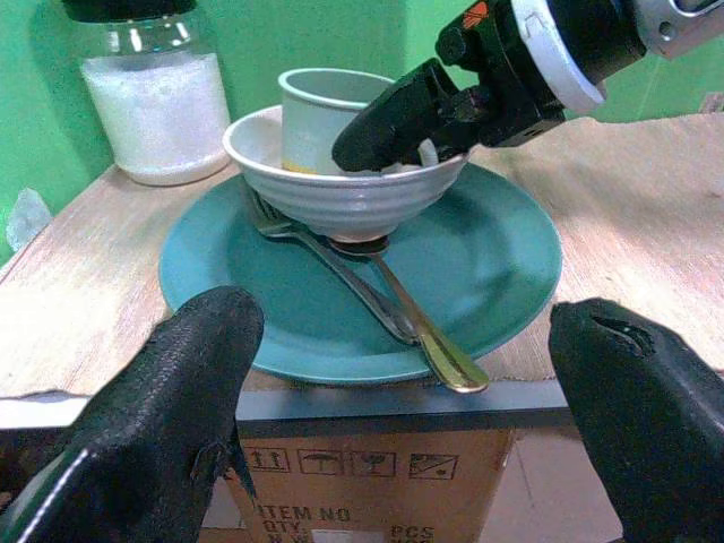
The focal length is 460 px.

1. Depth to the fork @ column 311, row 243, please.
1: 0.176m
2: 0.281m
2
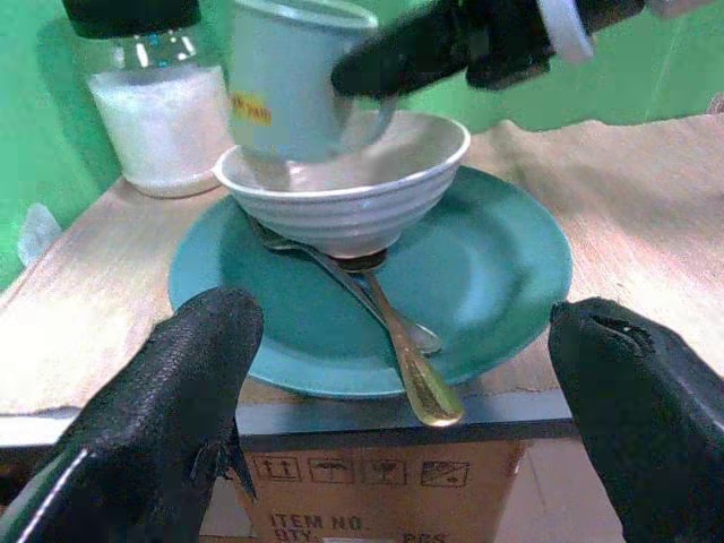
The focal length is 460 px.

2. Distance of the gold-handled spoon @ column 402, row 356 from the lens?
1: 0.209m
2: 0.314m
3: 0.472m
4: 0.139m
1
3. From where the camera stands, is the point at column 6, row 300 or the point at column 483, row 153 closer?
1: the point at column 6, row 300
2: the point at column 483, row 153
1
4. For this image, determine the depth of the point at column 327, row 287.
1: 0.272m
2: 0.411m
1
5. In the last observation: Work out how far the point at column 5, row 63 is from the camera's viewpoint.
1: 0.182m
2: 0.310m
2
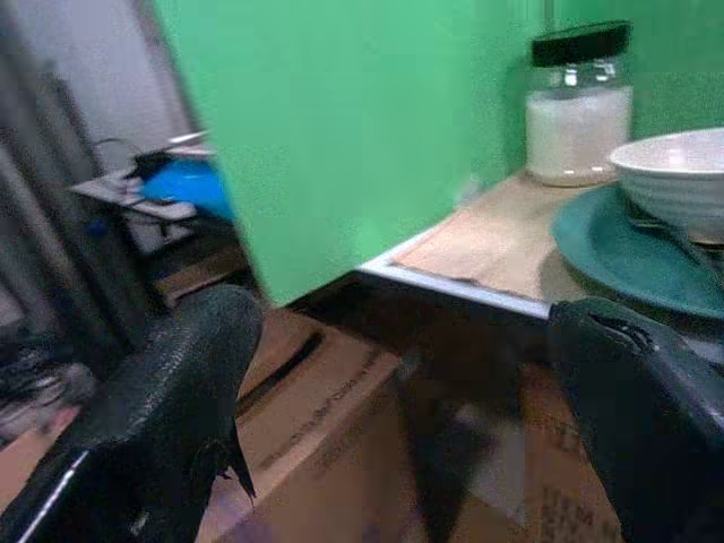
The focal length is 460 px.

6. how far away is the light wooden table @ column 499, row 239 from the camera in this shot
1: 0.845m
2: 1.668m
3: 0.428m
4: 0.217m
3
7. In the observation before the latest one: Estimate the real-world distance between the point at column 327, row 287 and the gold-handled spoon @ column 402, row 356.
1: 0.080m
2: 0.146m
1
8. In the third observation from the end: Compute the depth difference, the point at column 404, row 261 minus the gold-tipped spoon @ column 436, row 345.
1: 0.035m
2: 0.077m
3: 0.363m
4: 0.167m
2
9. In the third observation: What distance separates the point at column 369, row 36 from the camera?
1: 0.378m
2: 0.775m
1
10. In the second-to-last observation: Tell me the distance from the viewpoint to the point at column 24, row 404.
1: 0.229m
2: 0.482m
1
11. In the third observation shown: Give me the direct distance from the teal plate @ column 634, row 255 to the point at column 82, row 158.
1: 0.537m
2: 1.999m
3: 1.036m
3
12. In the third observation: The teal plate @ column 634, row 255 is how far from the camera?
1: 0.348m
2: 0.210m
1
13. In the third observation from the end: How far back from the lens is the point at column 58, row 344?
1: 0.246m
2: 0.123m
1
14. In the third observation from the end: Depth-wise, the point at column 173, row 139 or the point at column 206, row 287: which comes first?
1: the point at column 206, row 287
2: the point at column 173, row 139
1
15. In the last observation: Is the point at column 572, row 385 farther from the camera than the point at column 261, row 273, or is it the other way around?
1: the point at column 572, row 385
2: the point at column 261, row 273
2
